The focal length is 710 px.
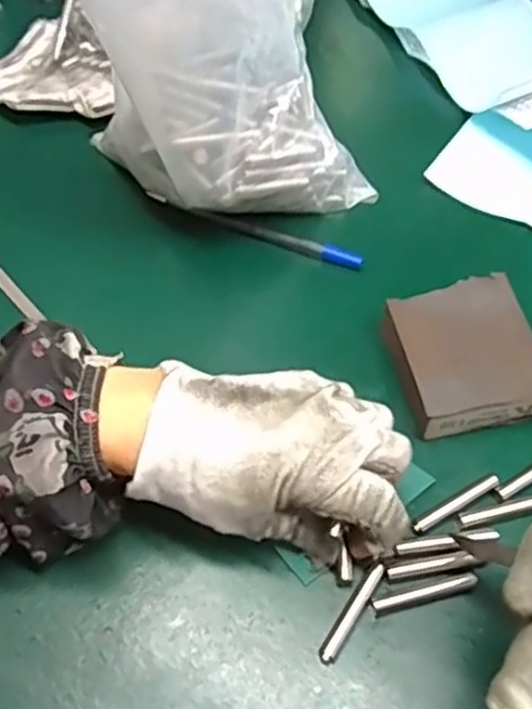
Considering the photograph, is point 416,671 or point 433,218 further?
point 433,218

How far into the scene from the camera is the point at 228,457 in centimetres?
28.1

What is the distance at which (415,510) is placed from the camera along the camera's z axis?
32.9 centimetres

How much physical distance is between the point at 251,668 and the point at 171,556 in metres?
0.064

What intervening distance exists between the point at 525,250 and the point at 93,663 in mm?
336

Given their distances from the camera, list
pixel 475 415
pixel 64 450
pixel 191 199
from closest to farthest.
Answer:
pixel 64 450 < pixel 475 415 < pixel 191 199

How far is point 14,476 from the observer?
274mm

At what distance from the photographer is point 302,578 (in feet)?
1.025

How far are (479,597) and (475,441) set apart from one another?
0.083 m

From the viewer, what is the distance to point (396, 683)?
28.3cm

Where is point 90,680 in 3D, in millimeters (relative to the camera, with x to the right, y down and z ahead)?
(-73, 137, 291)

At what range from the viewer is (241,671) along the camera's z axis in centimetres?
29.0

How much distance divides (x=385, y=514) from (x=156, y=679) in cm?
11.8

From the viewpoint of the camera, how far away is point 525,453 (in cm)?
34.3

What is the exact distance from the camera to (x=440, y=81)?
1.746ft

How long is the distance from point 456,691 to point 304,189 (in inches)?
11.32

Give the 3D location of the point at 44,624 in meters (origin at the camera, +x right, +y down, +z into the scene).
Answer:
(-0.096, 0.117, 0.307)

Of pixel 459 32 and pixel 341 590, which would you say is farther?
pixel 459 32

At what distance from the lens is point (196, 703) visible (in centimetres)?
28.3

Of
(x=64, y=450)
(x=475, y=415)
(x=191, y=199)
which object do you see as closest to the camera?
(x=64, y=450)

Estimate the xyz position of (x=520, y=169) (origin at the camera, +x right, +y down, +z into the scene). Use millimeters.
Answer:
(168, -120, 473)

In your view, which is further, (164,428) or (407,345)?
(407,345)

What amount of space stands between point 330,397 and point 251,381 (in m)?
0.035
